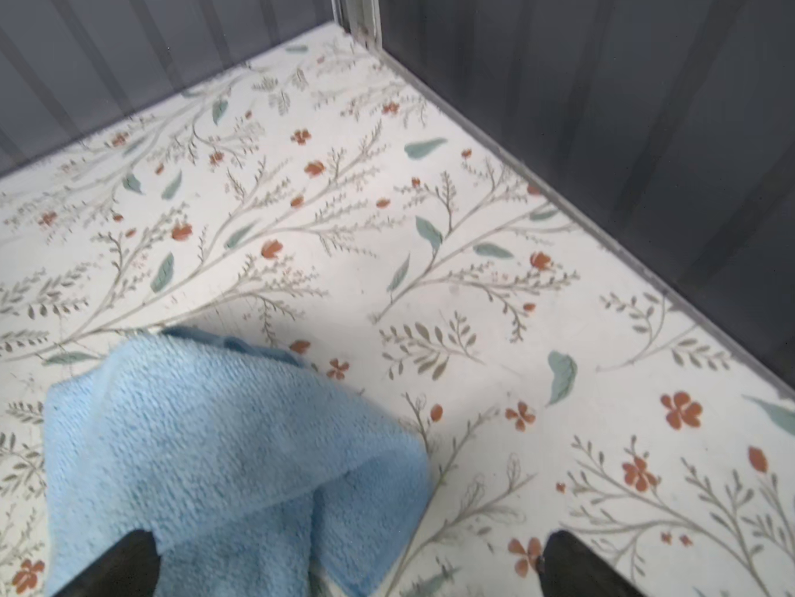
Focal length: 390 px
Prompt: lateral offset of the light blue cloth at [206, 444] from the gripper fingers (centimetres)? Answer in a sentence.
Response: The sideways correction needed to align the end effector with the light blue cloth at [206, 444] is 5.8 centimetres to the left.

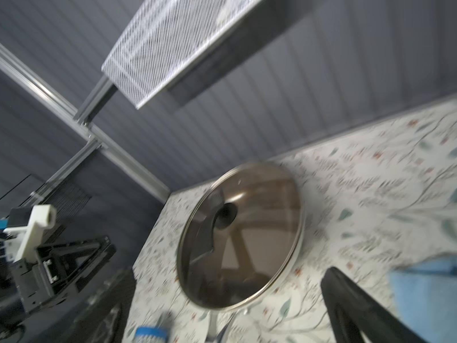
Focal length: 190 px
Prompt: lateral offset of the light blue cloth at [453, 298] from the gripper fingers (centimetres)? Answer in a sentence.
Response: The sideways correction needed to align the end effector with the light blue cloth at [453, 298] is 23.0 centimetres to the right.

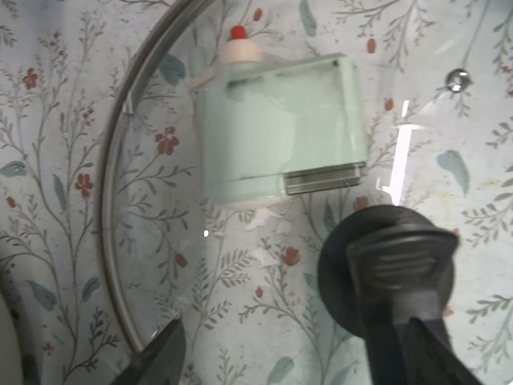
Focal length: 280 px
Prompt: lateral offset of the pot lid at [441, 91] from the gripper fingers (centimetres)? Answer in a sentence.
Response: The sideways correction needed to align the end effector with the pot lid at [441, 91] is 9.0 centimetres to the right.

